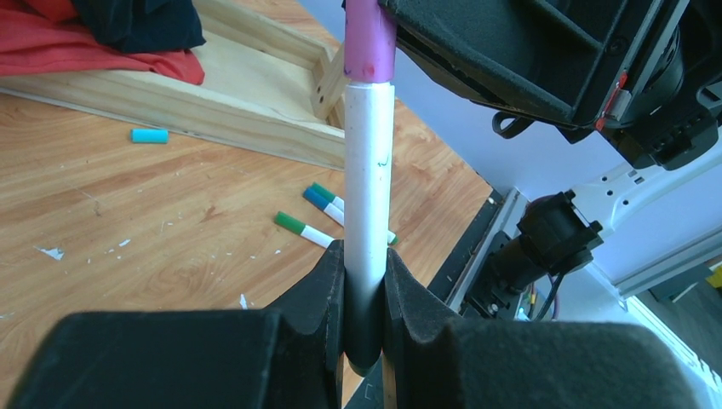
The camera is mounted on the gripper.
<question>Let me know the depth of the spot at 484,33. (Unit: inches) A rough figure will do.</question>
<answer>4 inches</answer>
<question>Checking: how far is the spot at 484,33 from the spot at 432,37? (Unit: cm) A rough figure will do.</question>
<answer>2 centimetres</answer>
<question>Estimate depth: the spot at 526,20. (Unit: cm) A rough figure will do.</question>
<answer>10 centimetres</answer>
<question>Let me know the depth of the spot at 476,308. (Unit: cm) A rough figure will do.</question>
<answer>46 centimetres</answer>
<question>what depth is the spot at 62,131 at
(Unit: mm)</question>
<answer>308 millimetres</answer>
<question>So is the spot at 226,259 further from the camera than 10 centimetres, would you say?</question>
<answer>yes</answer>
